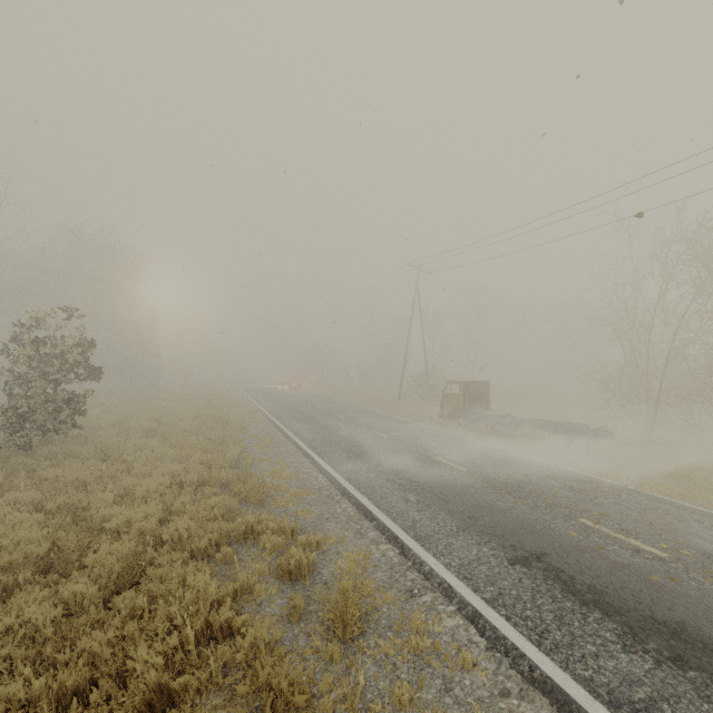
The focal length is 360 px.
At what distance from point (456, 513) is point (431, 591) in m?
2.52

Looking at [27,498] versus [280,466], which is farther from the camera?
[280,466]

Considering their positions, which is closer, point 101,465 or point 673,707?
point 673,707

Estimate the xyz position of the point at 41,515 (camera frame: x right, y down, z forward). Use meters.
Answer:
(-5.80, 2.93, 6.57)

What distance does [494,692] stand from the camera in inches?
145

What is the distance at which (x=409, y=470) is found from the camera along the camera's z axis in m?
10.4

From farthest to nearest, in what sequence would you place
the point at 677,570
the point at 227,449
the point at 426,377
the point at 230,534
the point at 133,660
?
1. the point at 426,377
2. the point at 227,449
3. the point at 230,534
4. the point at 677,570
5. the point at 133,660

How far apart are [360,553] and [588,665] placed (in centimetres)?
339

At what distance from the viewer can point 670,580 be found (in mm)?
5219

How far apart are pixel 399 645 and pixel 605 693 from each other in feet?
6.83

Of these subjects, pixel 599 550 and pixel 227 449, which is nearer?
pixel 599 550

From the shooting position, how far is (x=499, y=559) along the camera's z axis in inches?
228

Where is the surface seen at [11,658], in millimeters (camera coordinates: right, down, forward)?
(-3835, 3364, 3965)

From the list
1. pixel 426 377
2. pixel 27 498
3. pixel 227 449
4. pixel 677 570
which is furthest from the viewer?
pixel 426 377

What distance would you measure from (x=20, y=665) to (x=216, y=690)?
2049 millimetres

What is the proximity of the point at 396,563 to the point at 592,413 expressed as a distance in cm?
2328

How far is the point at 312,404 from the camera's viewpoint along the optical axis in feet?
84.9

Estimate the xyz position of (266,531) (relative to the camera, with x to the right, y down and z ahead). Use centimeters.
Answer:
(-168, 328, 667)
